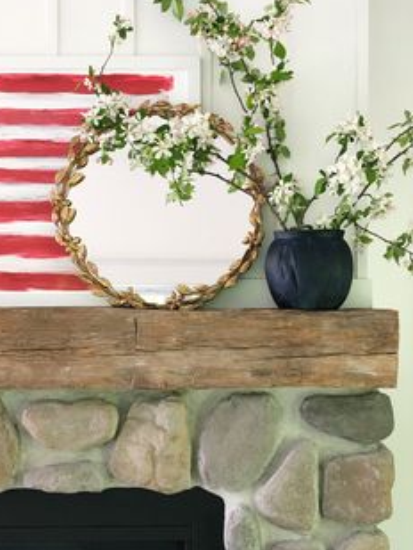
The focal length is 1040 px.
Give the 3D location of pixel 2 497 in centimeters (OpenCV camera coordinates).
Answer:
(-46, 51, 237)

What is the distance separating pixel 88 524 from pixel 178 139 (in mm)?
907

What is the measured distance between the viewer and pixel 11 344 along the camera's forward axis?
7.03 ft

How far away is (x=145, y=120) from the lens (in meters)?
2.18

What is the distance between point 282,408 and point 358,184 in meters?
0.53

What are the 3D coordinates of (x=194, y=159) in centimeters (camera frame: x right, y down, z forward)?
(-2, -24, 215)

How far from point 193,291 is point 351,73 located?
0.60 metres

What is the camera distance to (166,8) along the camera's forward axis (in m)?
2.27

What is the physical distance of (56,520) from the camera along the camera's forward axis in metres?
2.37

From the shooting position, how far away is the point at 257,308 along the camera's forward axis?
88.7 inches

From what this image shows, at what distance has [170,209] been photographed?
7.61 feet

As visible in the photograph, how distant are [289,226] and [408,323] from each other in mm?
602

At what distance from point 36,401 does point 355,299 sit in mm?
736

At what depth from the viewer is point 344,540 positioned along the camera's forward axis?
88.1 inches

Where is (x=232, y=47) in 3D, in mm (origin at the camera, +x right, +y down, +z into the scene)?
(56, -488, 2241)

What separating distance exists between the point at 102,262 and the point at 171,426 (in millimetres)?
391

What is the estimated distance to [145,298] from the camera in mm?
2287

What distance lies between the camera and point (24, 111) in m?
2.33
